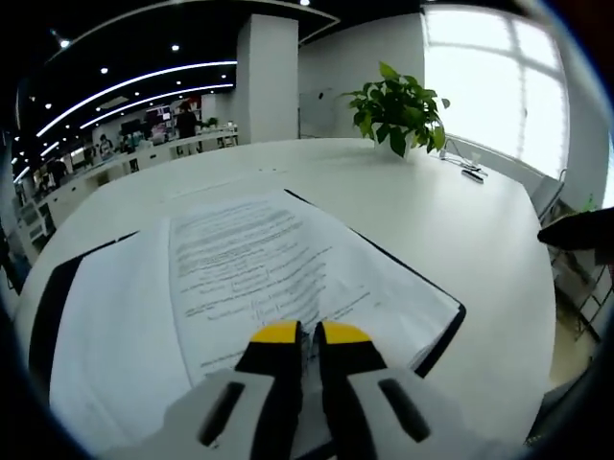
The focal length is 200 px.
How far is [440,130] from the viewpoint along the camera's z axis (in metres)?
0.553

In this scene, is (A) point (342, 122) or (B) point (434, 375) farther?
(A) point (342, 122)

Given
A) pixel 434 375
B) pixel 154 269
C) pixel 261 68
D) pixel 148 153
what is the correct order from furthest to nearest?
1. pixel 261 68
2. pixel 148 153
3. pixel 154 269
4. pixel 434 375

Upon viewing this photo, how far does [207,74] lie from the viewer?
407.5cm

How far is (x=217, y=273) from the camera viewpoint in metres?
0.152

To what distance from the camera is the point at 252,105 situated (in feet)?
7.153

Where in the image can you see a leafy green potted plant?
[399, 106]

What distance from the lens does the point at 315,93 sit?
2.782 meters

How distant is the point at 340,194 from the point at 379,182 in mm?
124

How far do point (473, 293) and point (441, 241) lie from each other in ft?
0.300

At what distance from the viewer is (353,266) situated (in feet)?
0.530

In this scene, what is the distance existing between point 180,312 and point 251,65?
2.853 meters

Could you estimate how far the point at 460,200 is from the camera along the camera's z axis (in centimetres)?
34.8

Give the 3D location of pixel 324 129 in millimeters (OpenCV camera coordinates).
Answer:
(251, -1606, 2966)

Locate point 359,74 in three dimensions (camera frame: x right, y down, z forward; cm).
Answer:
(71.0, -220.5, 217.3)

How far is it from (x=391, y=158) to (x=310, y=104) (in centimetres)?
297.9

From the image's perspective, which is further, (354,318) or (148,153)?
(148,153)

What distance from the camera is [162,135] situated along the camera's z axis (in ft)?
9.711
